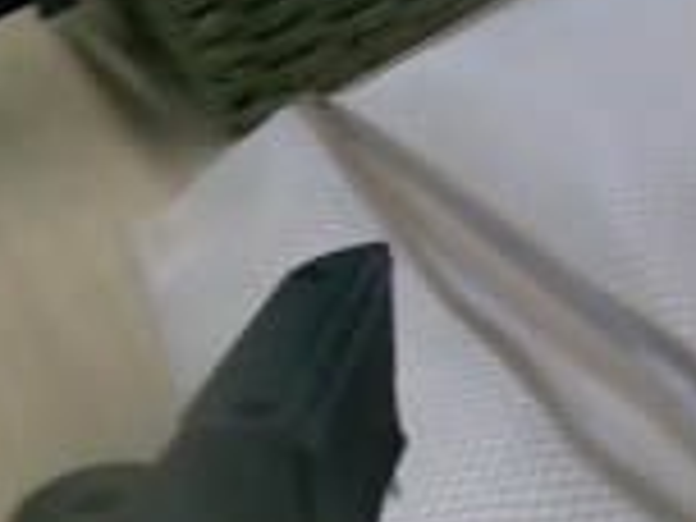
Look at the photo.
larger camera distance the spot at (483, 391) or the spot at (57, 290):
The spot at (57, 290).
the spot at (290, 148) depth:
33 centimetres.
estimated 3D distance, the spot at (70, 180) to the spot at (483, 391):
24 centimetres.
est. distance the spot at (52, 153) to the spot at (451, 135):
21 centimetres.
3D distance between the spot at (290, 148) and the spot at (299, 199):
2 centimetres.
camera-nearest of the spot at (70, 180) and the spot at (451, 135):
The spot at (451, 135).
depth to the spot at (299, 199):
32 centimetres.
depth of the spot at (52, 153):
44 centimetres.
